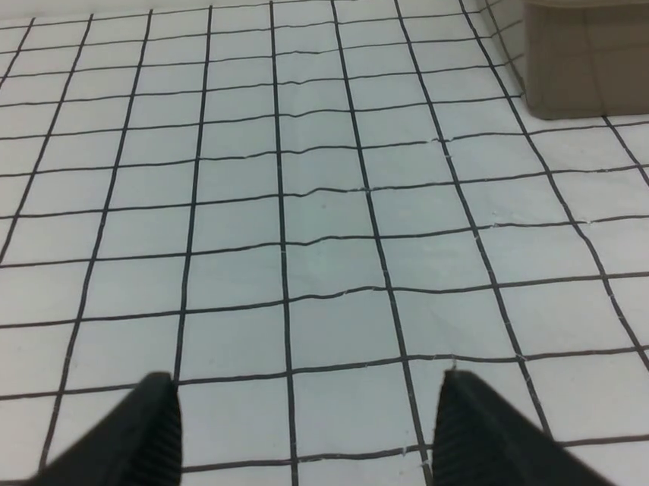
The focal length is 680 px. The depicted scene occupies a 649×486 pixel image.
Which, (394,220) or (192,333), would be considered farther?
(394,220)

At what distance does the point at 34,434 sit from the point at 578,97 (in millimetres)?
331

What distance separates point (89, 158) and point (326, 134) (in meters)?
0.14

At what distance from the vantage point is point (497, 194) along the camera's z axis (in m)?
0.37

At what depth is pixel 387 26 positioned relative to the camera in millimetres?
516

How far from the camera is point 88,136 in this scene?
1.395ft

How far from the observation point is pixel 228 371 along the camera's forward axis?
0.29 m

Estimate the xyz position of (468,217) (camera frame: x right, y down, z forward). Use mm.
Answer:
(74, -13, 356)

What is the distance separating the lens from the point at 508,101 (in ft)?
1.43

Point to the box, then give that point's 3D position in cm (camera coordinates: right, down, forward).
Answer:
(640, 66), at (17.0, -9.5, 38.1)

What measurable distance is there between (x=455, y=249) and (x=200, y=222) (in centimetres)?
13.2

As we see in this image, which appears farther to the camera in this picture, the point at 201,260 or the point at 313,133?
the point at 313,133

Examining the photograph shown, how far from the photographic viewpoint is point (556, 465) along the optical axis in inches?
3.39

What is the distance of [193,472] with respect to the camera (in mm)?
254

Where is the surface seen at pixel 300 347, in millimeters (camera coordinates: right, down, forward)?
(-10, 45, 296)

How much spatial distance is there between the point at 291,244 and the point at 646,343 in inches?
6.45

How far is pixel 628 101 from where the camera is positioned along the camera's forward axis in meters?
0.41

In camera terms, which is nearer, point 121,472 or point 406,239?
point 121,472
